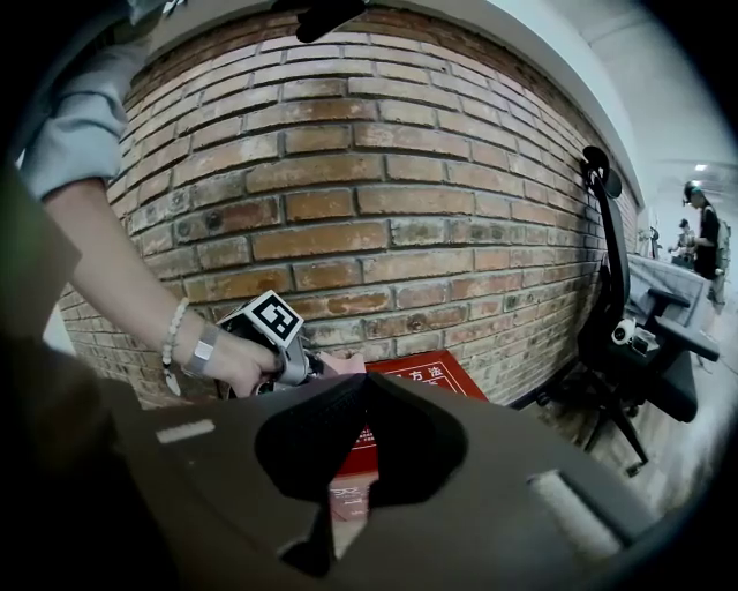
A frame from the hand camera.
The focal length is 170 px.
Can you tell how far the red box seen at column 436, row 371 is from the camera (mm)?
308 millimeters from the camera.
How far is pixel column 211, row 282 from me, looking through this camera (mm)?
Depth: 264 millimeters.
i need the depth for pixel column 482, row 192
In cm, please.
Estimated at 30.6 centimeters.
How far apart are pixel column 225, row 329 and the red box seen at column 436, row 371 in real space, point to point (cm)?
Just about 35.0 centimeters.
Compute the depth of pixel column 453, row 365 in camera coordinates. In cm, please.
About 31.8 centimeters from the camera.
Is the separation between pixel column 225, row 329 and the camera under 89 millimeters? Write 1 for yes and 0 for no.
0
